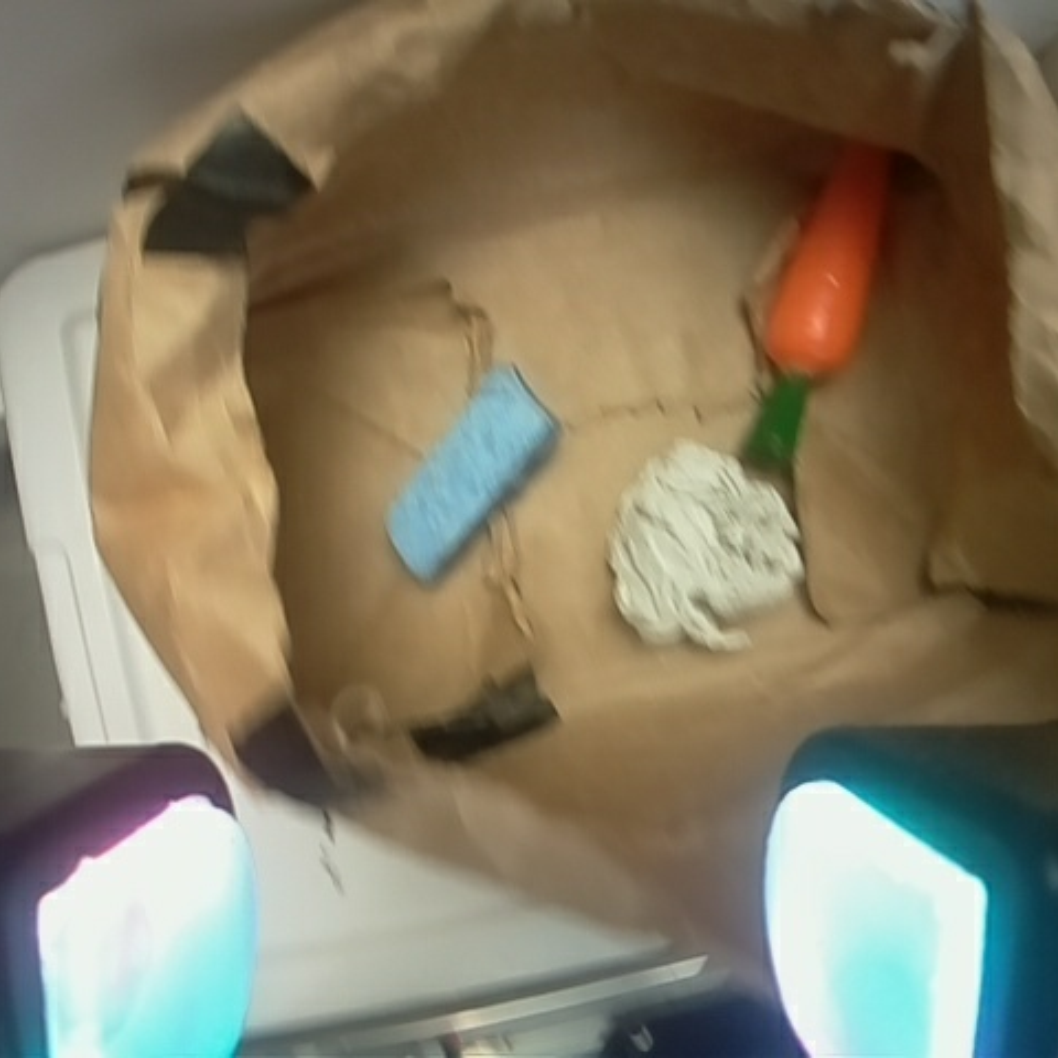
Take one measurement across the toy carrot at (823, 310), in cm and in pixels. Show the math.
Actual size ≈ 2.9 cm
Edges: (773, 296), (862, 322)
Apparent size = √((862 − 773)² + (322 − 296)²) = 93 px
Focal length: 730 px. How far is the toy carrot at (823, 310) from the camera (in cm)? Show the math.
Depth = focal length × actual size / apparent size = 730 × 2.9 / 93 = 22.8 cm
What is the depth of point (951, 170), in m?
0.182
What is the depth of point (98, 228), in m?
0.248
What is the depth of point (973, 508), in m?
0.218
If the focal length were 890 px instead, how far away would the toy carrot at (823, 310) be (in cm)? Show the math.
Depth = focal length × actual size / apparent size = 890 × 2.9 / 93 = 27.8 cm
